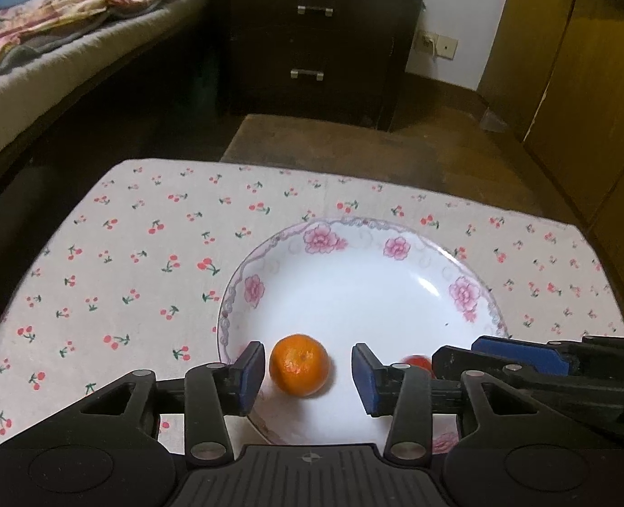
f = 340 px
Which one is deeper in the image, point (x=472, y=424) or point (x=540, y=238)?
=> That would be point (x=540, y=238).
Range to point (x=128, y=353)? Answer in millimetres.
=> Around 192 millimetres.
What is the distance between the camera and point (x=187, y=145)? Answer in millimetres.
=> It's roughly 770 millimetres from the lens.
